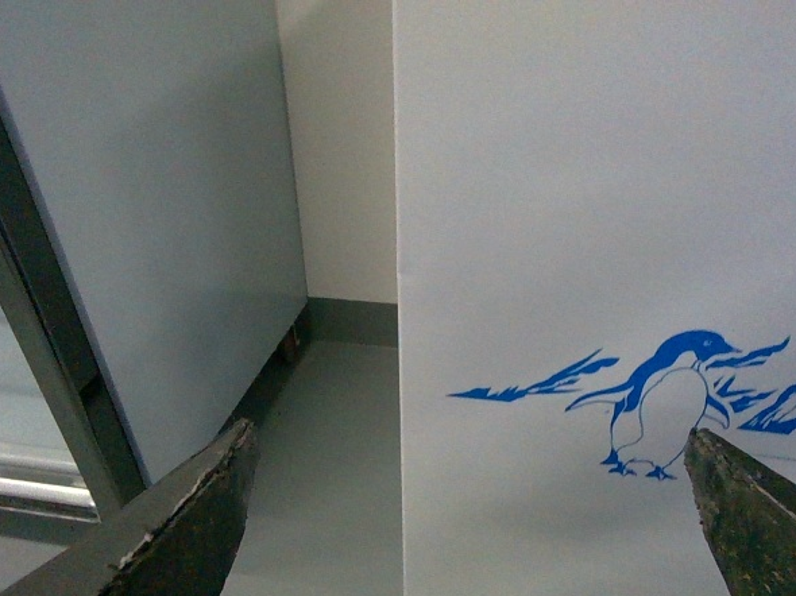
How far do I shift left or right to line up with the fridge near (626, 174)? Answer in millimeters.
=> right by 102 mm
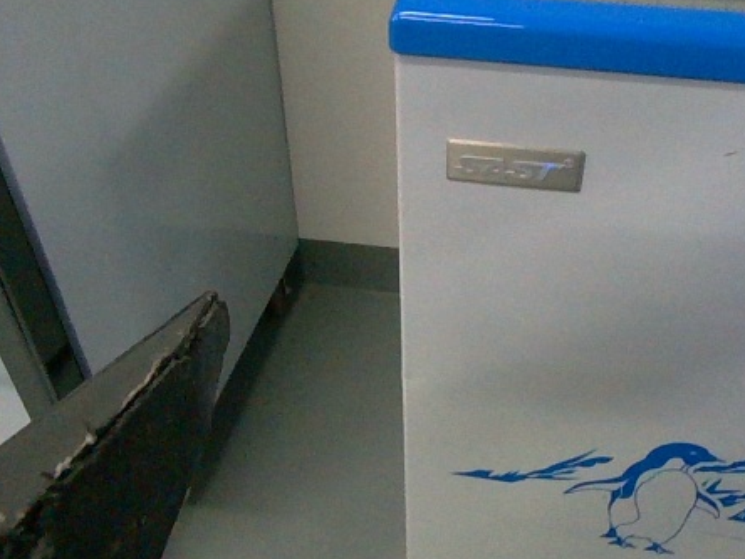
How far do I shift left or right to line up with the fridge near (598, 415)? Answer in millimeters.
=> right by 101 mm
